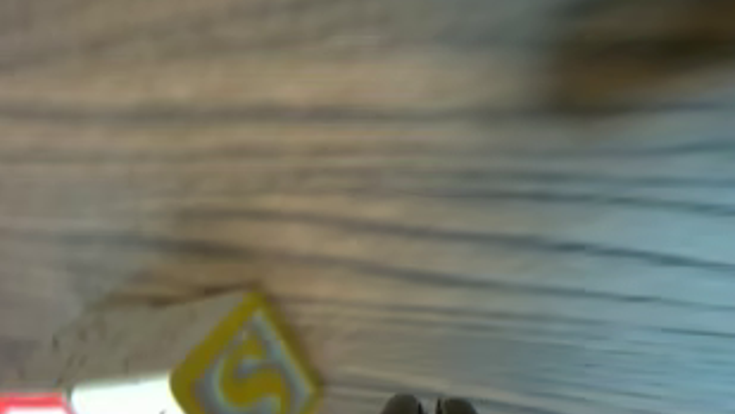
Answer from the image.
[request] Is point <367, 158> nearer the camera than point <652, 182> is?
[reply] No
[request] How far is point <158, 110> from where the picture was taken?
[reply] 5.8 inches
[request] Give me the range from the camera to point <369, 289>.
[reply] 5.8 inches
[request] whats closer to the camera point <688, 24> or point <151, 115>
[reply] Point <688, 24>
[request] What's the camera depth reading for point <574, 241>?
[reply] 4.7 inches
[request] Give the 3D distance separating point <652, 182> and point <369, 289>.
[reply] 2.3 inches
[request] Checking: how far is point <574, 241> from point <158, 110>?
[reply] 3.2 inches
